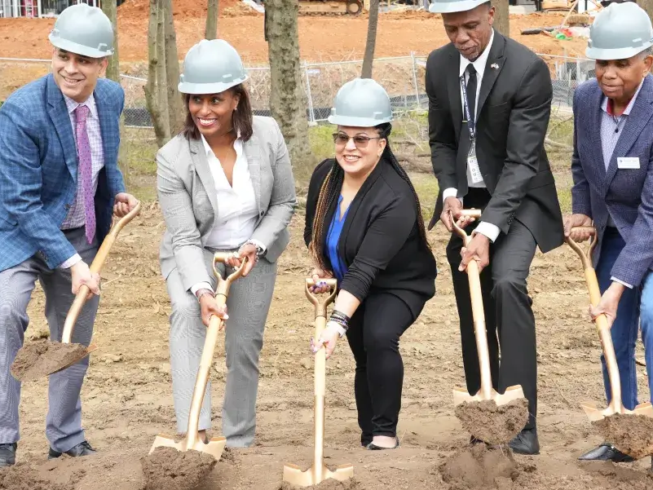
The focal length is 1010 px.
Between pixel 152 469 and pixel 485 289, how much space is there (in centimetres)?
197

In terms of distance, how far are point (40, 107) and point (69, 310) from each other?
1005mm

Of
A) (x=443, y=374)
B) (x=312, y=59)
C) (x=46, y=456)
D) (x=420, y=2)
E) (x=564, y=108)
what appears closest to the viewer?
(x=46, y=456)

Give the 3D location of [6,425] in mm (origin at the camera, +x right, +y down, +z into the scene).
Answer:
(-1532, 869, 4954)

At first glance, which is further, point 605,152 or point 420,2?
point 420,2

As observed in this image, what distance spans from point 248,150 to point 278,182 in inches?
9.9

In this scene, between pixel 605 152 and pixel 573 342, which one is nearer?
pixel 605 152

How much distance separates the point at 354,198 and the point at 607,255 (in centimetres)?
129

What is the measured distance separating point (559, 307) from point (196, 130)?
4.47 meters

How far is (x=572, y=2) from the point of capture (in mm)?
41613

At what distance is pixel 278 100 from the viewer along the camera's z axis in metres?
10.6

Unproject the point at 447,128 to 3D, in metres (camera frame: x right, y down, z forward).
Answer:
(0.62, -0.60, 5.18)

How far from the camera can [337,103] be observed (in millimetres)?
4864

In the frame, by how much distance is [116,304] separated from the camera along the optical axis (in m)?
8.56

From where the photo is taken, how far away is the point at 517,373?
477 centimetres

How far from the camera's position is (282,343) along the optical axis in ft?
25.4

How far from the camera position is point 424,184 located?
13.2 m

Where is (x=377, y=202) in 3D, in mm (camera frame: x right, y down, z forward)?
(249, -205, 4888)

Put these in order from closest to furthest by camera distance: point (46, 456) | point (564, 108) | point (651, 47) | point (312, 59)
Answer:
1. point (651, 47)
2. point (46, 456)
3. point (564, 108)
4. point (312, 59)

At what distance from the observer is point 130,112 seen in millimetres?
21421

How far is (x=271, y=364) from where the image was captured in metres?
7.39

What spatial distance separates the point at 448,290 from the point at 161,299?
2.47 metres

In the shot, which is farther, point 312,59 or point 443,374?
point 312,59
